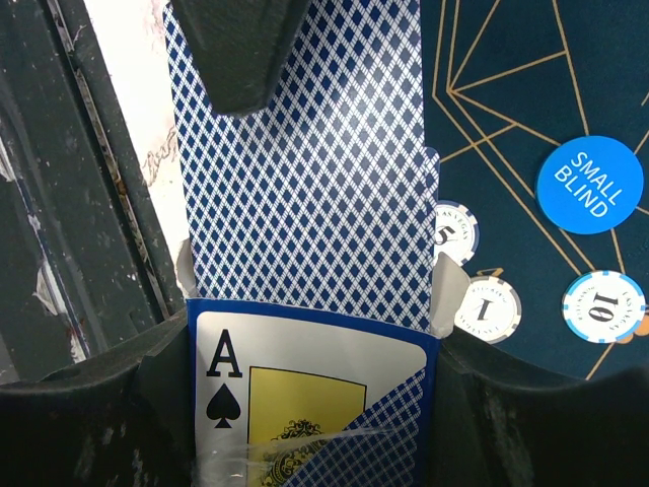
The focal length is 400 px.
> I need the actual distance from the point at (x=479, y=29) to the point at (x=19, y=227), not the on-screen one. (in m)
0.319 metres
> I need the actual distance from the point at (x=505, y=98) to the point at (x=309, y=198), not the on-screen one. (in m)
0.165 metres
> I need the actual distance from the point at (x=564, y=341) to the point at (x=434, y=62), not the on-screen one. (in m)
0.169 metres
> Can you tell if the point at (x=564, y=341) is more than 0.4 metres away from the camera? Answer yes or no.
No
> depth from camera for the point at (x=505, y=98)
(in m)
0.208 metres
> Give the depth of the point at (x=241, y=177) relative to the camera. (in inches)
3.8 inches
